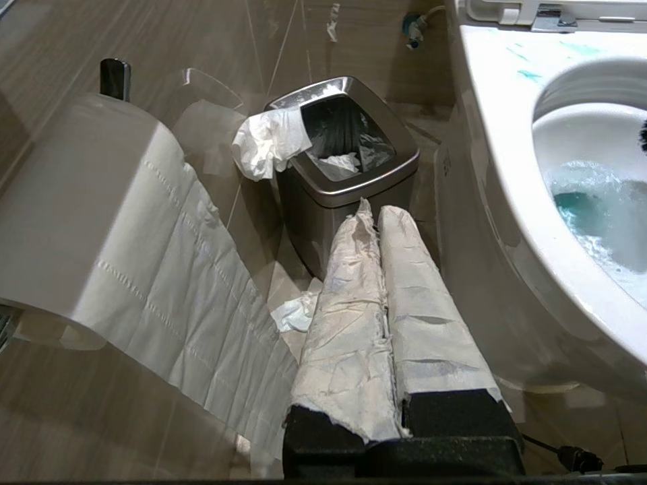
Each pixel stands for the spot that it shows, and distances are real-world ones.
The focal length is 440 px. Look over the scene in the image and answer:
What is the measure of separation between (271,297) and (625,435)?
0.649 meters

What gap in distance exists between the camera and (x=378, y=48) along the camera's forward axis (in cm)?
102.4

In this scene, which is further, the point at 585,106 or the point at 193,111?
the point at 585,106

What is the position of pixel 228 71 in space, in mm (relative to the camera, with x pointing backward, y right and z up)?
(-561, -120, 218)

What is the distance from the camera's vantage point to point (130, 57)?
13.70 inches

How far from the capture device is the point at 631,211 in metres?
0.598

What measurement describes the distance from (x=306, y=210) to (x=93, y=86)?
14.88 inches

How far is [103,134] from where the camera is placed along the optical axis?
20.9 cm

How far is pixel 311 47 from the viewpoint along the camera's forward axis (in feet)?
3.374

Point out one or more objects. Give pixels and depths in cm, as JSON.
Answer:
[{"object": "steel bin", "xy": [343, 186], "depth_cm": 60.4}]

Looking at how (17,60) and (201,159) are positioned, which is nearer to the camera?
(17,60)

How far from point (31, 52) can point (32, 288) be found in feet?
0.570

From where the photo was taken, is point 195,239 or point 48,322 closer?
point 48,322

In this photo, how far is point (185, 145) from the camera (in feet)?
1.505

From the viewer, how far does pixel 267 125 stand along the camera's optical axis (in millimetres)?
644

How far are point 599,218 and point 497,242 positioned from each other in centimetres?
28.2

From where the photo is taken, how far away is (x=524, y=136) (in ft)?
1.534

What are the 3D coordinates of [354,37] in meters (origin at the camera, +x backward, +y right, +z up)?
(-1.001, 0.073, 0.468)
